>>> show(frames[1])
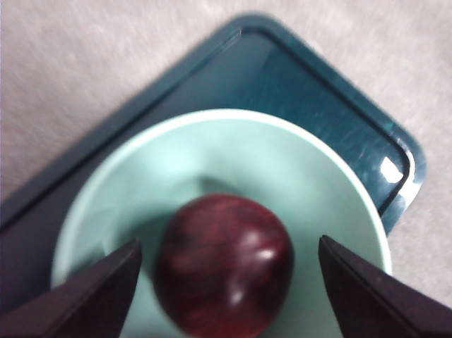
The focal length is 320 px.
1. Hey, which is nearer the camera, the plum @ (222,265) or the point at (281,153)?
The plum @ (222,265).
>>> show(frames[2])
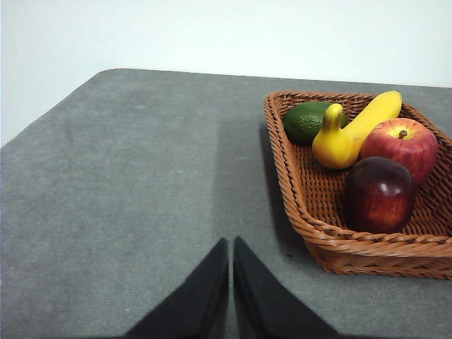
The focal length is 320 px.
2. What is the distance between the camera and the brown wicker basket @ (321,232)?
8.5 inches.
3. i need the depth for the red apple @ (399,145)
12.2 inches.
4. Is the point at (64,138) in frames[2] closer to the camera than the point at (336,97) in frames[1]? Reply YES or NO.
NO.
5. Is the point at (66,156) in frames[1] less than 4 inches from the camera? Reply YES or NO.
NO.
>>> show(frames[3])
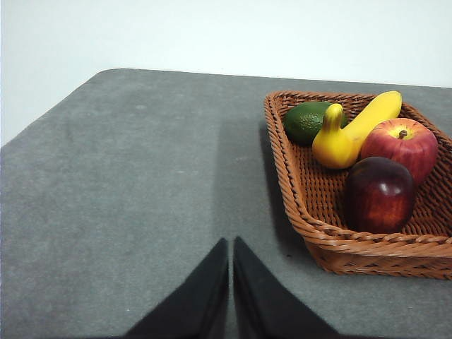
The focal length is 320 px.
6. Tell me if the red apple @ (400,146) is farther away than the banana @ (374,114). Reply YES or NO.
NO.
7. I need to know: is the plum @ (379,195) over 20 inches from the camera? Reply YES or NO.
NO.
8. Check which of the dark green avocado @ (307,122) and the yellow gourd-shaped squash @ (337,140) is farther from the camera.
The dark green avocado.
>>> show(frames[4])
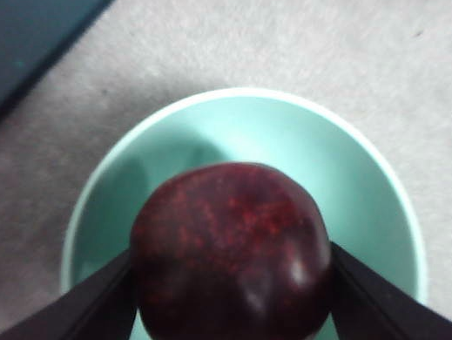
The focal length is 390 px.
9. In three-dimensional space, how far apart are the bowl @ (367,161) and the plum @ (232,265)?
3.1 inches.
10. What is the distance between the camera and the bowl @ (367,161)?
5.9 inches.
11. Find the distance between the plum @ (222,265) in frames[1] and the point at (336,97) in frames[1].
6.0 inches.
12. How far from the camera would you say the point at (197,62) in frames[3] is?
27.1 inches.
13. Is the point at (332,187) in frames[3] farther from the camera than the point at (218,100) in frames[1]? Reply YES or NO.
YES.
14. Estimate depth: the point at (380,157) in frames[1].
8.2 inches.
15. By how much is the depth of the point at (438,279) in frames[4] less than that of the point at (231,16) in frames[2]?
17.5 inches.
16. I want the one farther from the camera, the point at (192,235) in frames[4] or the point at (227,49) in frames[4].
The point at (227,49) in frames[4].
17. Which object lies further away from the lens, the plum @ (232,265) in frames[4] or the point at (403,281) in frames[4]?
The point at (403,281) in frames[4].
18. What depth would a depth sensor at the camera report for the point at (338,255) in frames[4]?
4.3 inches.
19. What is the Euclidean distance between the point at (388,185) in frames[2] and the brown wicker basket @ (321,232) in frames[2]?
3.3 inches.
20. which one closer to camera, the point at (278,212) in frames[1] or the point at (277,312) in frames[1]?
The point at (277,312) in frames[1].
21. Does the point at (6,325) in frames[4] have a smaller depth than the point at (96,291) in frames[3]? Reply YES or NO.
YES.
